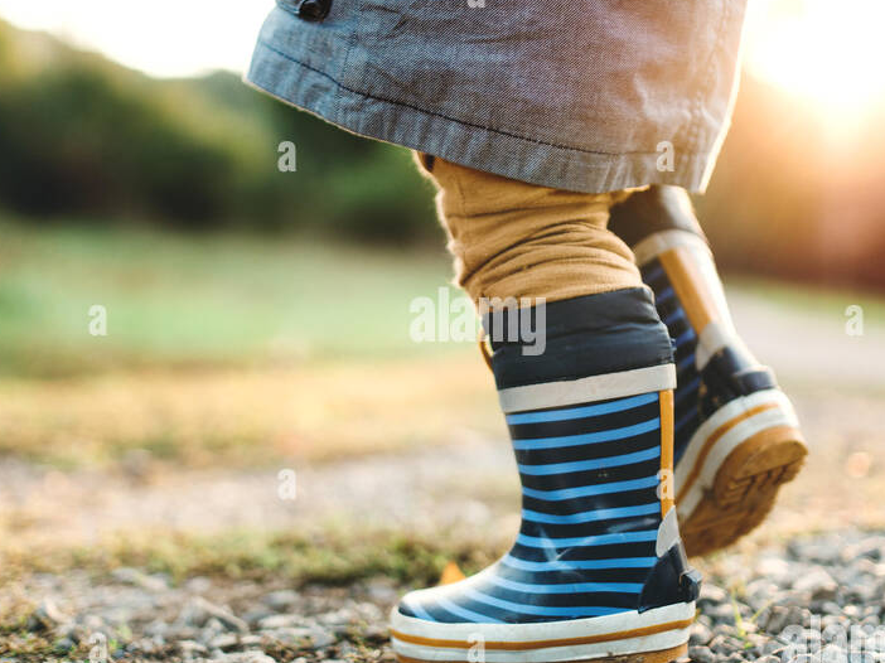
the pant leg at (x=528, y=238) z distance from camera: 66.3 cm.
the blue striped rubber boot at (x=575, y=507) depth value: 66.5 cm.
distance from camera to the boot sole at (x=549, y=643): 65.4 cm.
